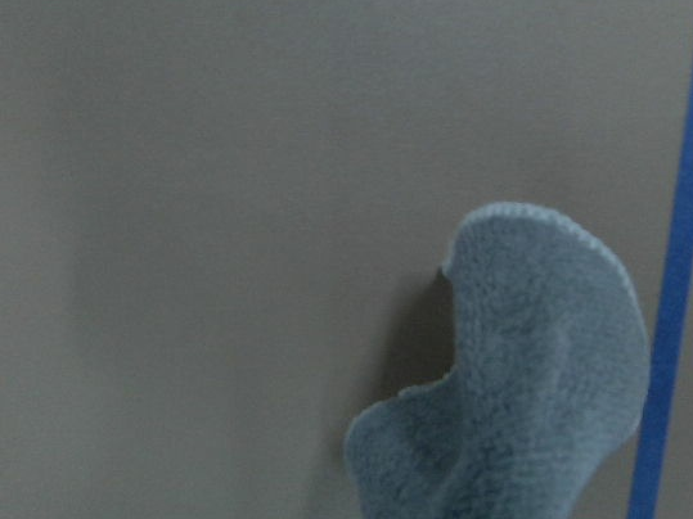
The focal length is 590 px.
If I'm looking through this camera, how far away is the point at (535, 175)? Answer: about 0.190m
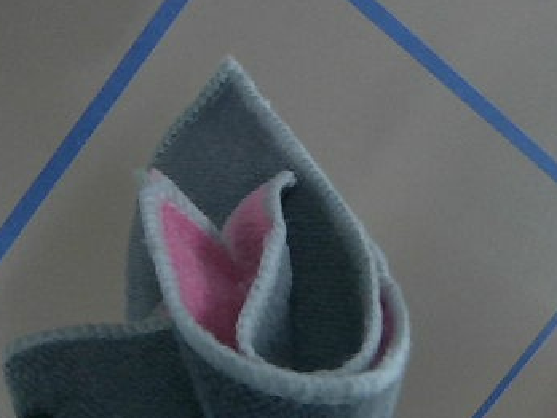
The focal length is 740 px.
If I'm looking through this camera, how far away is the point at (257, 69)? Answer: about 0.390m
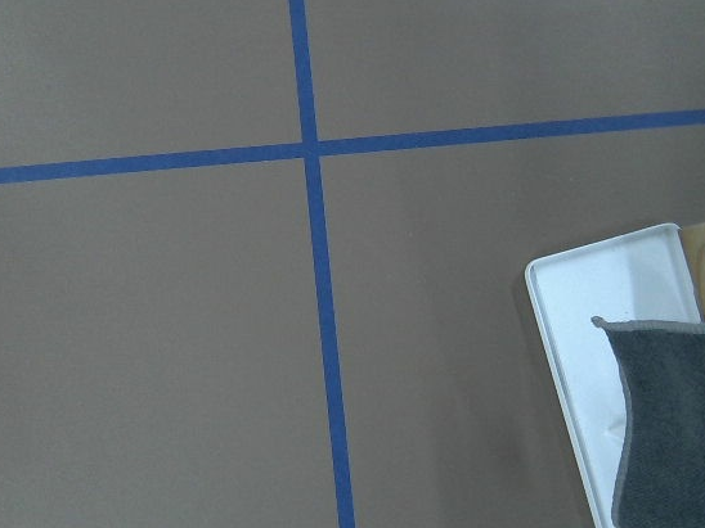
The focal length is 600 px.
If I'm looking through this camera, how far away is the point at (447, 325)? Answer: about 0.378m
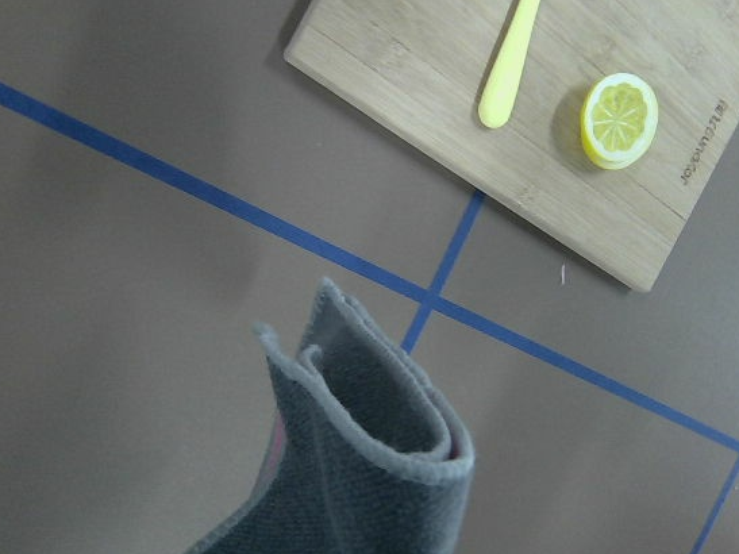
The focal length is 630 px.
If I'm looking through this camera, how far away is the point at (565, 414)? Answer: about 0.500m
